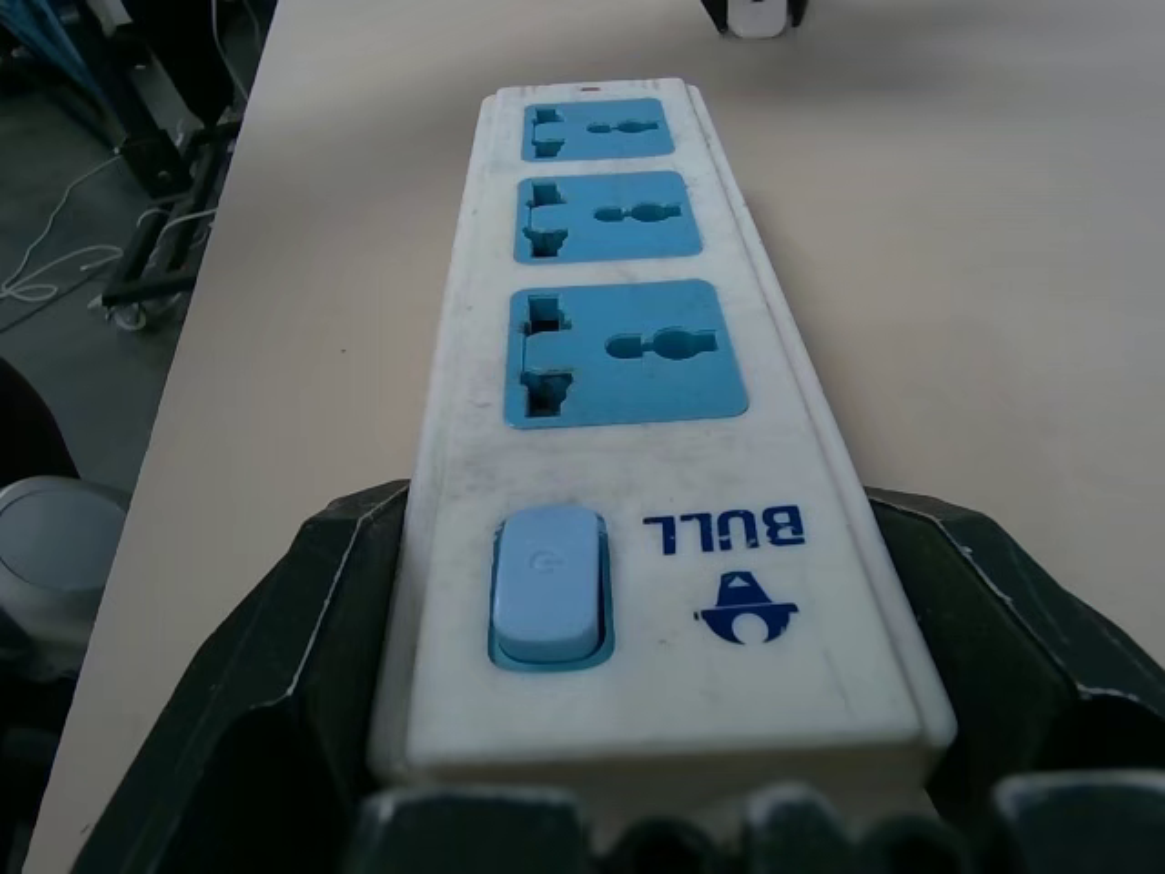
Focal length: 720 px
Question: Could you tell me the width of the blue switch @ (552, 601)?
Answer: About 0.011 meters.

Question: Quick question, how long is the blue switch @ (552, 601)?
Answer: About 0.017 meters.

